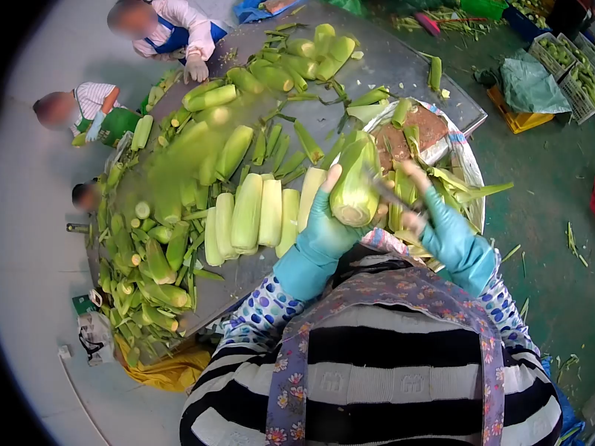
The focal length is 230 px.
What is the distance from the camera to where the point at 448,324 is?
0.161 meters

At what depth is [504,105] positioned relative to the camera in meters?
1.065

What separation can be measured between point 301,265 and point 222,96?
74.8cm

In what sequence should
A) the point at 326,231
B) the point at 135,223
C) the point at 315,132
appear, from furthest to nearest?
the point at 135,223
the point at 315,132
the point at 326,231

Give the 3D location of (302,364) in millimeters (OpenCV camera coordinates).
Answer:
(1, 122, 171)

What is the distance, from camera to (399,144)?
0.525m

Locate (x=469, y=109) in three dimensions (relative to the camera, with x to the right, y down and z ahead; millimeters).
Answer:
(524, -363, 497)

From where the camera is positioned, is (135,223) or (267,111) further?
(135,223)

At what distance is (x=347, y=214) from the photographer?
0.313m

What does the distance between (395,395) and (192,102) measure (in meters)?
0.981

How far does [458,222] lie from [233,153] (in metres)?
0.646

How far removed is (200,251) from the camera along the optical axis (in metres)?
0.800

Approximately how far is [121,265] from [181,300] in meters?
0.480

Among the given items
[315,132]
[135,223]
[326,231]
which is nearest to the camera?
[326,231]

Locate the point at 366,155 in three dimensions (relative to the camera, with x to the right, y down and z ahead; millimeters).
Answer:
(106, -106, 334)

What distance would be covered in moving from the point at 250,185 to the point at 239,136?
0.729 feet

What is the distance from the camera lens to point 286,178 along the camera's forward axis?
672 mm

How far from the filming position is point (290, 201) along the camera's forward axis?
0.609 meters

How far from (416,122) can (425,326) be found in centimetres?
53.9

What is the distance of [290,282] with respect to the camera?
354 mm

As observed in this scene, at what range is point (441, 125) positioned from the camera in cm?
49.1
